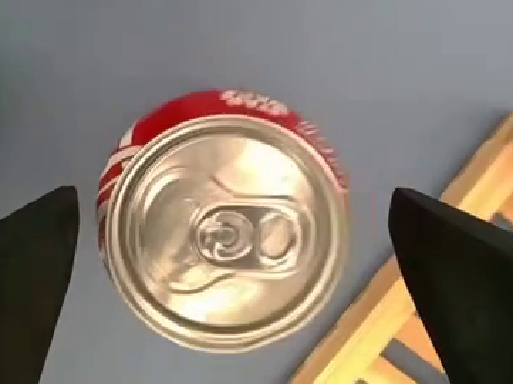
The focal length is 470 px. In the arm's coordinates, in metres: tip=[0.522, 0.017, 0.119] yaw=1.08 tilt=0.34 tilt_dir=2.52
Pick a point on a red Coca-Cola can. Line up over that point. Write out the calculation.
Red Coca-Cola can: at (223, 196)
Where the gripper would land: (237, 209)
Error right in the picture ≈ -0.005 m
Error up in the picture ≈ 0.004 m
Picture right, in the arm's axes = (cos(yaw), sin(yaw)) = (cos(1.08), sin(1.08)) = (0.471, 0.882)
Picture up, in the arm's axes = (-sin(yaw), cos(yaw)) = (-0.882, 0.471)
Move = error right × picture right + error up × picture up = -0.005 × (0.471, 0.882) + 0.004 × (-0.882, 0.471) = (-0.006, -0.003) m
New position = tip + move = (0.522, 0.017) + (-0.006, -0.003) = (0.516, 0.014) m
Distance to move = √((-0.006)² + (-0.003)²) = 0.007 m
Lined up to begin with (within 0.02 m)? 0.007 < 0.02, so yes
